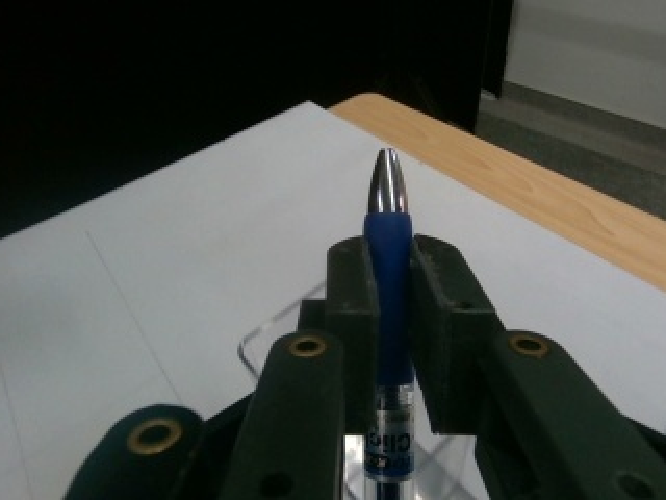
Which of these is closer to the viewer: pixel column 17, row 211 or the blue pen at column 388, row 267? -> The blue pen at column 388, row 267.
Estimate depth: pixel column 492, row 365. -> About 6.9cm.
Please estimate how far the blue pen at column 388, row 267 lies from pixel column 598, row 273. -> About 29.4cm.
